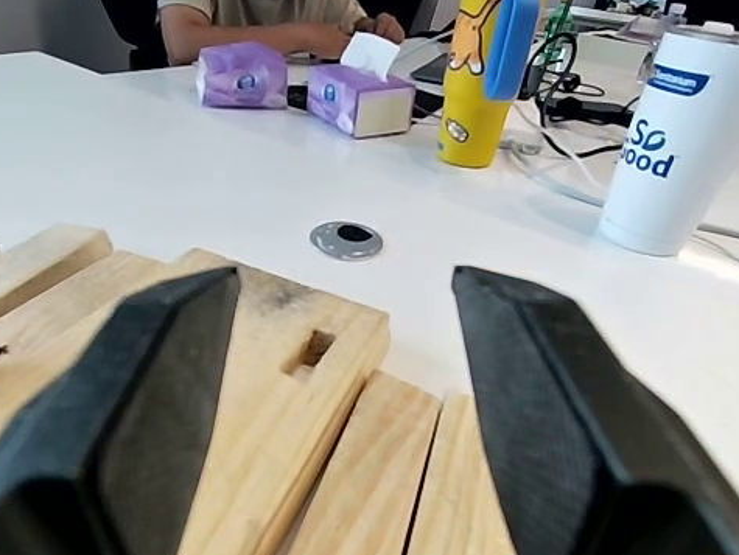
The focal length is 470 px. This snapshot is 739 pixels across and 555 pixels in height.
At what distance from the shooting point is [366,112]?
0.583 meters

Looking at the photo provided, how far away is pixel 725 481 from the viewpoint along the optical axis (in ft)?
0.185

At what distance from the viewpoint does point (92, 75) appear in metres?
0.699

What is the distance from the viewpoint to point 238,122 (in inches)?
23.55

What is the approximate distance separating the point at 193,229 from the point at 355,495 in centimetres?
25.5

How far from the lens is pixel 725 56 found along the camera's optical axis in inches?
13.13

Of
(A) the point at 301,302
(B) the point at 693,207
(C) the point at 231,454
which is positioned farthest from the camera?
(B) the point at 693,207

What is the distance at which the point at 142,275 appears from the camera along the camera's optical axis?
252 mm

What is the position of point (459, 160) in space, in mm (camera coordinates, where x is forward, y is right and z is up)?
(548, 102, 134)

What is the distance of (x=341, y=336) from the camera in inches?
9.46

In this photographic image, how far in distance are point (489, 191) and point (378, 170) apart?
118 mm

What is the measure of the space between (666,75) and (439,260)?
0.212m

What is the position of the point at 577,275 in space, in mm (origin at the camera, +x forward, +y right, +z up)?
(375, 158, 1)

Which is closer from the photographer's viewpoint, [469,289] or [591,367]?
[591,367]

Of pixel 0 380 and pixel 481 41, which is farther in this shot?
pixel 481 41

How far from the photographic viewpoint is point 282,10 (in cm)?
106.7

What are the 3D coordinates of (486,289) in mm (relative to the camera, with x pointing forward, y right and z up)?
(85, 20, -2)

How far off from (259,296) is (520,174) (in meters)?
0.397

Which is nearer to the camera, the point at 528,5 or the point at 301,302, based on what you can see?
the point at 301,302

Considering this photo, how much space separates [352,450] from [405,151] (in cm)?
44.6

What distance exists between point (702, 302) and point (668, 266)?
1.86 inches

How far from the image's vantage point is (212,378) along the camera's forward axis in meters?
0.086

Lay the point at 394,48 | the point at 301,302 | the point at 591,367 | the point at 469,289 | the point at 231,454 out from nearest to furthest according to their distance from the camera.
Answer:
the point at 591,367, the point at 469,289, the point at 231,454, the point at 301,302, the point at 394,48
